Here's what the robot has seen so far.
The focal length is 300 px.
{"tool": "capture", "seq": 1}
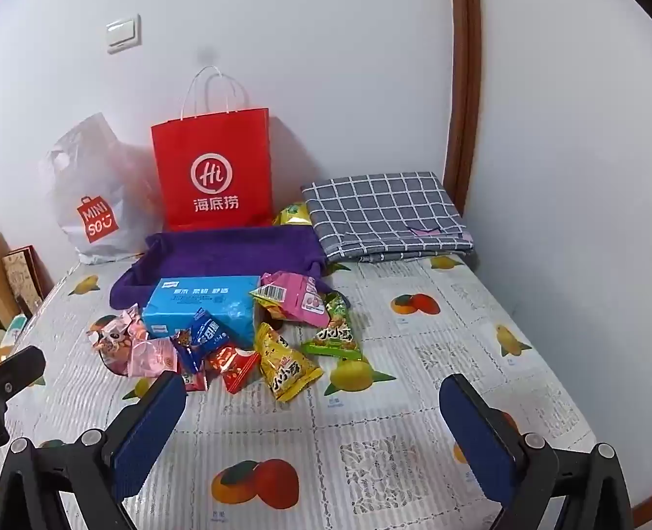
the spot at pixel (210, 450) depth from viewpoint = 24.2 centimetres
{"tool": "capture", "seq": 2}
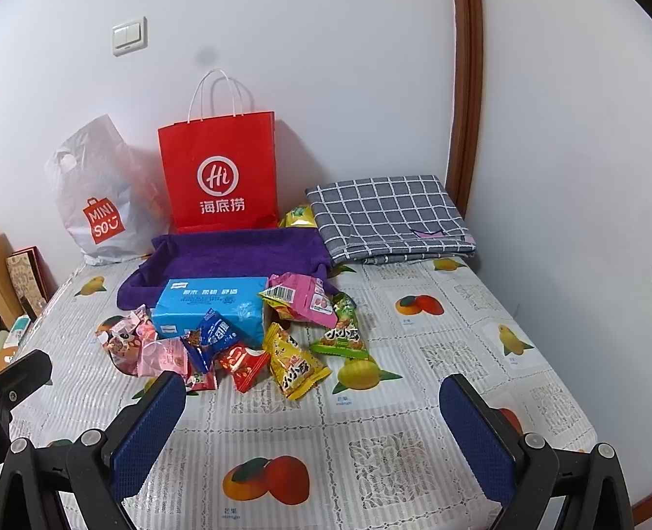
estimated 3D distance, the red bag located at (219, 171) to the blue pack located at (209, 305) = 30.5 centimetres
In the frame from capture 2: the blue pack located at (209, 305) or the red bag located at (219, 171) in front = the blue pack
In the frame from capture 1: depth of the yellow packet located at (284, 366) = 30.6 centimetres
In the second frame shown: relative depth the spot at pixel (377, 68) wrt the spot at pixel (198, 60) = 8.1 centimetres
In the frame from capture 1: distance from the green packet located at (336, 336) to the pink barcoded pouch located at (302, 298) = 6.2 centimetres
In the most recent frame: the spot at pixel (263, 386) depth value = 32.5 centimetres
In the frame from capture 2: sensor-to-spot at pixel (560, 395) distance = 29.1 centimetres
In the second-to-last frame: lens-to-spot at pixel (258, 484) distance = 21.7 centimetres
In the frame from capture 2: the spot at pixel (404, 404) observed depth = 30.4 centimetres
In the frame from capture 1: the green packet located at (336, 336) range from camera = 35.5 centimetres
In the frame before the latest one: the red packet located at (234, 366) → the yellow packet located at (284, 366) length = 5.9 centimetres
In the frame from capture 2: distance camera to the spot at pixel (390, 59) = 57.7 centimetres
